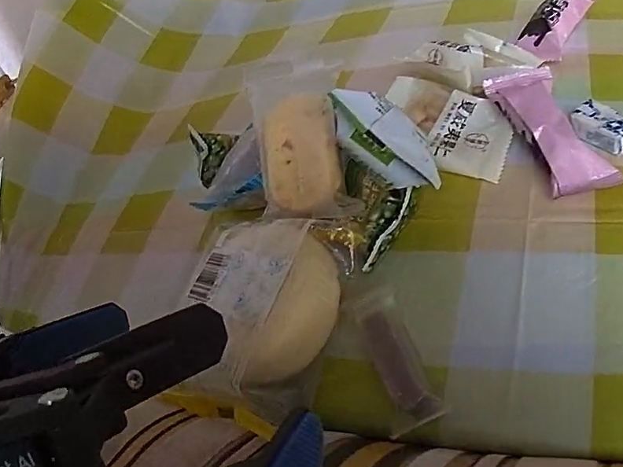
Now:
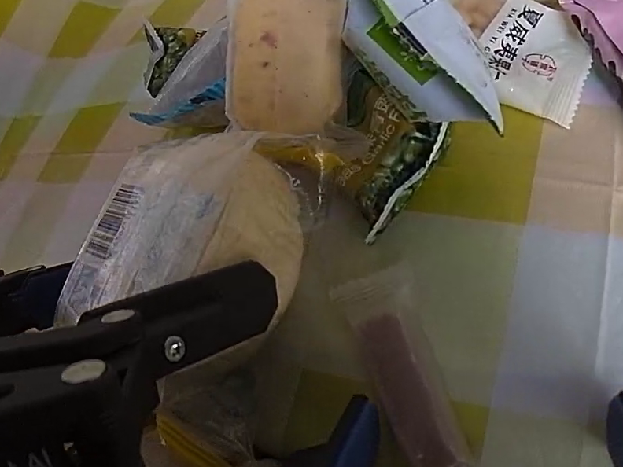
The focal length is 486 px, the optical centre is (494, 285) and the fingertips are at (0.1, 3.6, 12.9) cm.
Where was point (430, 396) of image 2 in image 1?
[407, 361]
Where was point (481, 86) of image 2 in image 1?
[424, 163]
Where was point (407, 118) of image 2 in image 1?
[383, 188]
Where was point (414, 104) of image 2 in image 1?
[385, 179]
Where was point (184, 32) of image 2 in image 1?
[222, 137]
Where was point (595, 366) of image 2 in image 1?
[518, 335]
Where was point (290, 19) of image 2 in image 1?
[300, 130]
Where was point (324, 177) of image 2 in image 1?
[334, 231]
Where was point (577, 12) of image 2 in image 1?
[498, 99]
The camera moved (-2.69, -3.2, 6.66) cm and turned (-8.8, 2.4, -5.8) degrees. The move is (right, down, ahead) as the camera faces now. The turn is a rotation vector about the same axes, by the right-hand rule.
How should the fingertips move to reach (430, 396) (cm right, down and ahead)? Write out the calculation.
Same point in image 1: (407, 361)
Lens distortion: small
With the camera's turn undone = (407, 361) rotated by (8.8, -2.4, 5.8) degrees = (383, 276)
Shift in y = 276 - 396 = -120 px
Pixels from centre = 276 - 285 = -9 px
Depth = (focal length * move down - pixels from centre * move ahead) / shift = (486 * (-3.2) - (-9) * 6.66) / (-120) = (-1555.2 - (-59.94)) / (-120) = -1495.26 / (-120) = 12.5 cm
Right of the camera = (x - centre x) * depth / focal length = (430 - 494) * 12.5 / 486 = -1.6 cm
Down from the camera = (y - centre y) * depth / focal length = (396 - 285) * 12.5 / 486 = 2.9 cm
From the fingertips = (right, down, depth) - fingertips = (-1.6, 2.9, 12.5) - (0.1, 3.6, 12.9) = (-1.7, -0.7, -0.4) cm
Would the fingertips close on that exact spot? yes
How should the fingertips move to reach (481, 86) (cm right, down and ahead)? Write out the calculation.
Same point in image 1: (424, 163)
Lens distortion: small
With the camera's turn undone = (424, 163) rotated by (8.8, -2.4, 5.8) degrees = (416, 71)
Shift in x = 416 - 481 = -65 px
Pixels from centre = 416 - 494 = -78 px
Depth = (focal length * move right - pixels from centre * move ahead) / shift = (486 * (-2.69) - (-78) * 6.66) / (-65) = (-1307.34 - (-519.48)) / (-65) = -787.86 / (-65) = 12.1 cm
Right of the camera ~ -0.4 cm
Down from the camera ~ -5.3 cm
From the fingertips = (right, down, depth) - fingertips = (-0.4, -5.3, 12.1) - (0.1, 3.6, 12.9) = (-0.5, -8.9, -0.8) cm
Would the fingertips close on that exact spot? no
